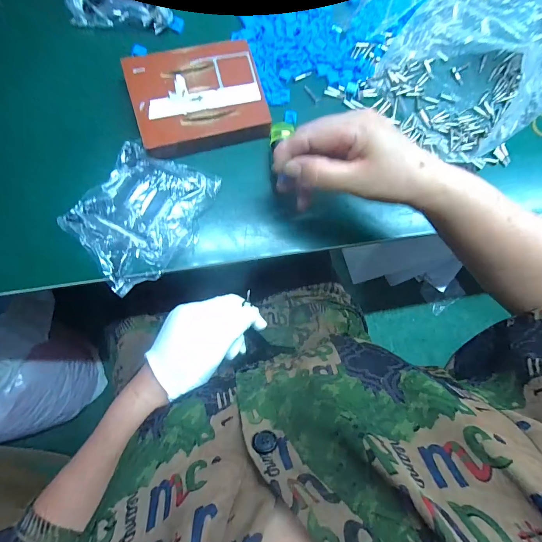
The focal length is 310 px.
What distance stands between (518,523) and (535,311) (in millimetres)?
194

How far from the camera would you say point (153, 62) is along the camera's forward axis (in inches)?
13.01

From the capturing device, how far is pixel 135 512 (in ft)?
0.658

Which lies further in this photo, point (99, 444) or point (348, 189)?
point (99, 444)

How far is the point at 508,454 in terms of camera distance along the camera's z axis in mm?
167

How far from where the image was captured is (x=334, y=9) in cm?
39.1

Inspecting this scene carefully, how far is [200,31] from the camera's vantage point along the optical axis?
37.2 centimetres

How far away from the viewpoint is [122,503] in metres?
0.206

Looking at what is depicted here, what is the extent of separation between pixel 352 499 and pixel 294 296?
376 mm

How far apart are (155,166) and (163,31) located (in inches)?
6.36

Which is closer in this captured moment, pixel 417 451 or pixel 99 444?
pixel 417 451

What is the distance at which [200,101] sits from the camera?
333mm

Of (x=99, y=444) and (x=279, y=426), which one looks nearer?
(x=279, y=426)

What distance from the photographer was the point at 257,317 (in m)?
0.326

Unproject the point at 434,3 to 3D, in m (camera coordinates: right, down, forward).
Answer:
(0.207, -0.338, 0.395)

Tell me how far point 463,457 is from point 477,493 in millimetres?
18

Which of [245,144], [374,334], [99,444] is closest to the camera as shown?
[99,444]

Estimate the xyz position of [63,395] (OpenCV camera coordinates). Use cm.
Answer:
(-58.0, 34.8, 87.4)

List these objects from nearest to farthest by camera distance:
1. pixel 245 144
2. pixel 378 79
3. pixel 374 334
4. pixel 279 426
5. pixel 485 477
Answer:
pixel 485 477, pixel 279 426, pixel 245 144, pixel 378 79, pixel 374 334

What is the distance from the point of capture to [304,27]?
381 millimetres

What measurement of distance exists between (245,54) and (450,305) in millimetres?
1140

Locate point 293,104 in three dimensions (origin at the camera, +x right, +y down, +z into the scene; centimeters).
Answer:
(2.7, -19.9, 37.4)

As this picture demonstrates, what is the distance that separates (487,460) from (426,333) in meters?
1.125
